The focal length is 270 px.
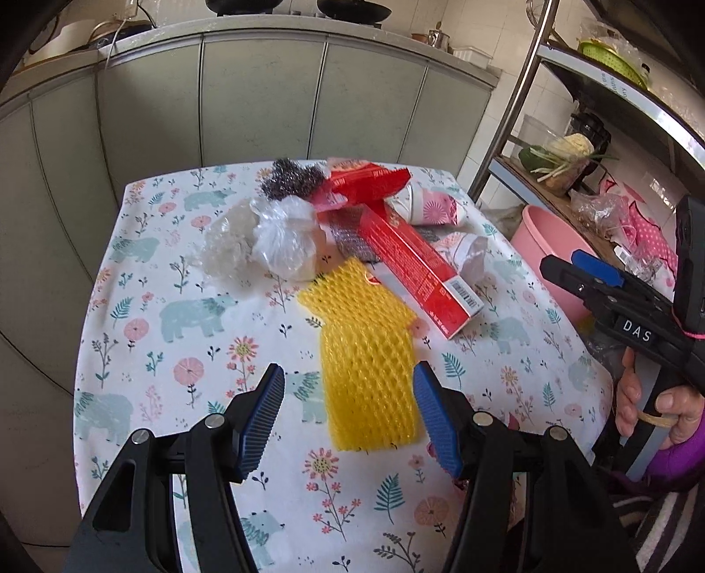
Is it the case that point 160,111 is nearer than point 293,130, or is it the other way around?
point 160,111

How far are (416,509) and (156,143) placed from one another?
1.090m

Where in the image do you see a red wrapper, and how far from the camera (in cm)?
(365, 180), 20.4 cm

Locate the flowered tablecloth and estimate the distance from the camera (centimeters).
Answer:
[190,334], 17.4 centimeters

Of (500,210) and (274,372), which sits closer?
(274,372)

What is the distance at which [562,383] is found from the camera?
0.681 feet

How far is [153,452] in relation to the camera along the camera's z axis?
2.19 inches

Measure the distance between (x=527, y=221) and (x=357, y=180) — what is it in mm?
302

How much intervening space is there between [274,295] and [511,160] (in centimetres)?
71.5

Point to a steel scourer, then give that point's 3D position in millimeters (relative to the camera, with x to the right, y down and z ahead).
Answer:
[287,180], at (-67, -125, 261)

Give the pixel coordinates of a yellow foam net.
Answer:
[368, 352]

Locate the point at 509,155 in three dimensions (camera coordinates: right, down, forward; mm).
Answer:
(461, -421, 611)

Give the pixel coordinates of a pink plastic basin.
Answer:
[550,251]

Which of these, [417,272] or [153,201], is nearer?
[417,272]

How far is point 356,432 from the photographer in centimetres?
13.9

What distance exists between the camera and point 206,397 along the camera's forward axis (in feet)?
0.491

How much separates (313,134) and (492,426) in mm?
1034

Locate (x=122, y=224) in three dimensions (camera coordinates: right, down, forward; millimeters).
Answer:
(-255, -85, 214)

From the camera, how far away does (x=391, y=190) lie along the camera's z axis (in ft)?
0.722

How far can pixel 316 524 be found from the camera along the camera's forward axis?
0.375ft

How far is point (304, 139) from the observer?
86.3 centimetres

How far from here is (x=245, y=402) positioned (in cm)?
8.5

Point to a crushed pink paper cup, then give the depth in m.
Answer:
[432, 206], 0.297 m
